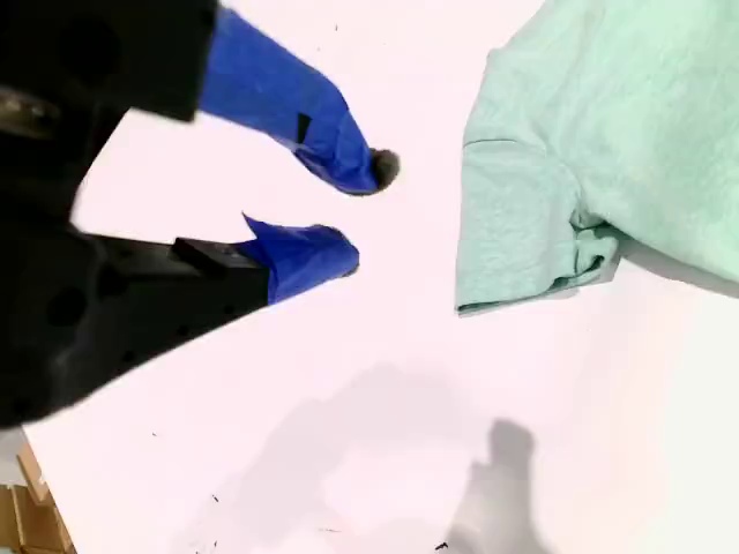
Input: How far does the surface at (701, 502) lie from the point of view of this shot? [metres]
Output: 0.121 metres
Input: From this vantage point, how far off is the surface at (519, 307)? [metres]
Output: 0.173 metres
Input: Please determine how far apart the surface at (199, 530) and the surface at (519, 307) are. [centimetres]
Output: 19.4 centimetres
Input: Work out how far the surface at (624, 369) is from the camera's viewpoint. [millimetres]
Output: 143 millimetres
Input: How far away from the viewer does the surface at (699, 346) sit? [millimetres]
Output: 133 millimetres
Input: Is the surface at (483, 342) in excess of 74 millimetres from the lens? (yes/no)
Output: yes
